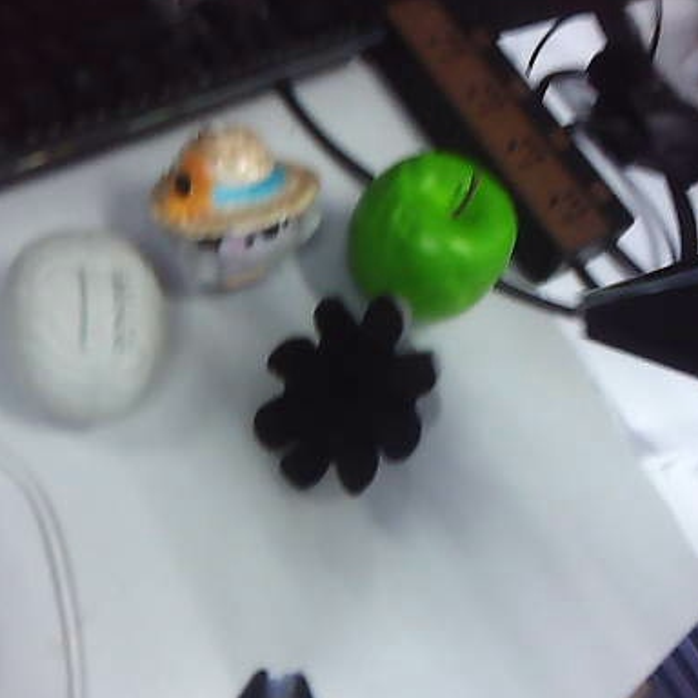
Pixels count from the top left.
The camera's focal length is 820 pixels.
1. Forward gap along the approach axis between gripper tips and the green apple?
The approach-axis offset between the TCP and the green apple is 295 mm.
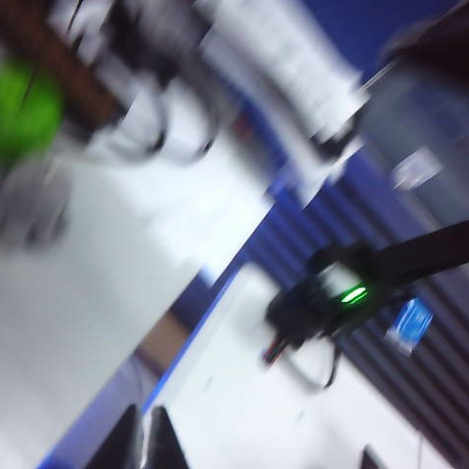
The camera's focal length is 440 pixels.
2. Forward gap along the approach axis between gripper tips and the green apple?
The approach-axis offset between the TCP and the green apple is 323 mm.
